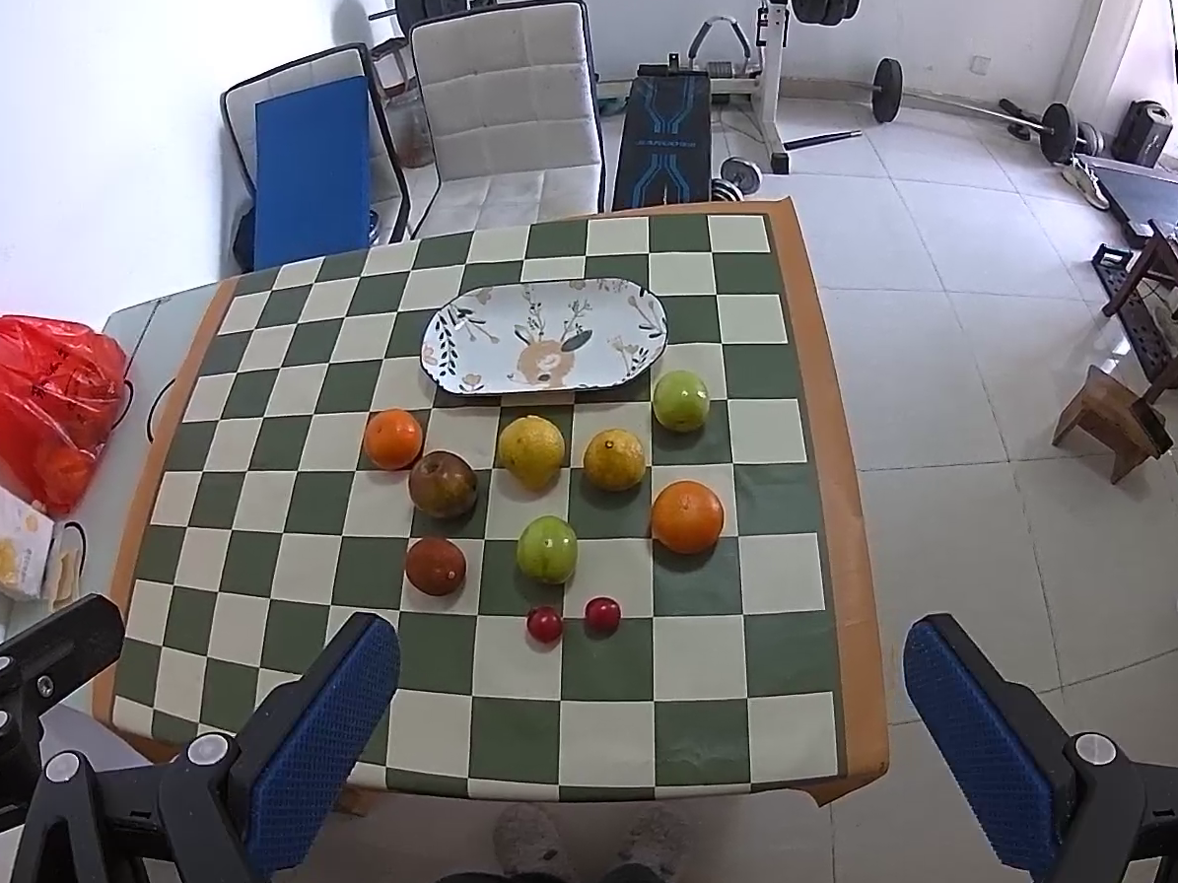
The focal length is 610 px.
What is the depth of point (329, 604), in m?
0.52
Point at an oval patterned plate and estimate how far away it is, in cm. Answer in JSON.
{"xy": [597, 332], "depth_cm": 66.2}
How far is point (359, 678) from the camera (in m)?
0.10
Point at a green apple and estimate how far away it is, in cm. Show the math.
Pixel: (680, 399)
Edges: (680, 371), (680, 432)
Apparent size = 432 - 371 = 61 px
Actual size ≈ 5.9 cm
Depth = focal length × actual size / apparent size = 610 × 5.9 / 61 = 59.0 cm
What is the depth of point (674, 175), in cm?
169.7
